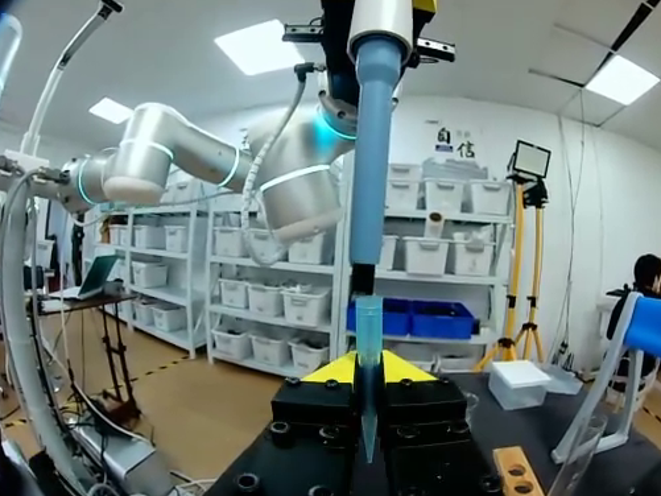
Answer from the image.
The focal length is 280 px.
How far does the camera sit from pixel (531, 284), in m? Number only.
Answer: 1.92
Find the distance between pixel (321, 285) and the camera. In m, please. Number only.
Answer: 2.32
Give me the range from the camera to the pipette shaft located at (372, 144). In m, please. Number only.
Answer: 0.08
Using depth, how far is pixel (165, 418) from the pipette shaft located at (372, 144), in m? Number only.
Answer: 1.90
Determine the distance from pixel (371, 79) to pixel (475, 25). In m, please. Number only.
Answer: 2.06
